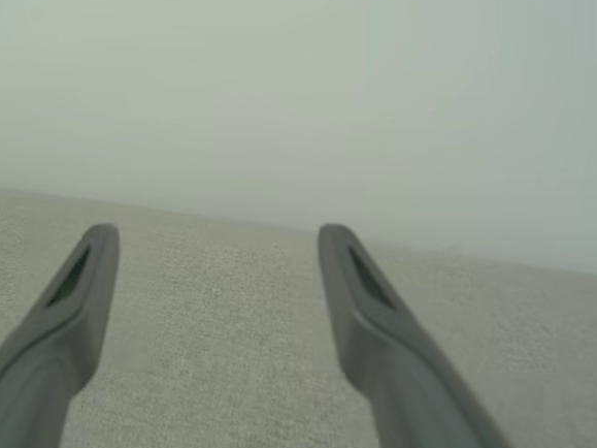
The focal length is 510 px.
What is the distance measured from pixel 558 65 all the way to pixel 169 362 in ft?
1.54

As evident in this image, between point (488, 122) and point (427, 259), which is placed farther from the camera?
point (488, 122)

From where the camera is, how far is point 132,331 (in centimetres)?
31.8

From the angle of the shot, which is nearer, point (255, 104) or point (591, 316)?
point (591, 316)

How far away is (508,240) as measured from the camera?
627 mm

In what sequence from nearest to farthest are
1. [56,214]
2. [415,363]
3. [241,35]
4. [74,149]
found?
1. [415,363]
2. [56,214]
3. [241,35]
4. [74,149]

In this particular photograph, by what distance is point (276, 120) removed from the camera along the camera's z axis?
0.58 meters

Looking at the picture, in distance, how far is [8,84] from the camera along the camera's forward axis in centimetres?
58.8

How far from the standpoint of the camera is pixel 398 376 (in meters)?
0.08

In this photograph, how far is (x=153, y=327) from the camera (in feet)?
1.06

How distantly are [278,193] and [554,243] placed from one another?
317 millimetres

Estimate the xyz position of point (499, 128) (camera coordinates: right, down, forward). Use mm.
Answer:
(208, -101, 566)

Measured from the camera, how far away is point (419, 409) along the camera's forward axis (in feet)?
0.24

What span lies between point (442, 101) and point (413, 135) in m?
0.04

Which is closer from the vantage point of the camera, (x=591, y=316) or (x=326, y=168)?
(x=591, y=316)

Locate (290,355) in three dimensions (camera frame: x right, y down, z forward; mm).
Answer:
(-6, 82, 321)

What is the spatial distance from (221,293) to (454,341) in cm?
16.0

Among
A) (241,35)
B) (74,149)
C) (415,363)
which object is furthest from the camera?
(74,149)

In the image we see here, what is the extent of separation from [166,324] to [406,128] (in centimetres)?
36.1

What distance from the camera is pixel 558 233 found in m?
0.62

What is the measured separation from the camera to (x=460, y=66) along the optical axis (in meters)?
0.54

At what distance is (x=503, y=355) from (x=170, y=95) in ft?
1.41

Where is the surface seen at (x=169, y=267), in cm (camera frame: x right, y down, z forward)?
(-10.1, 3.4, 38.6)
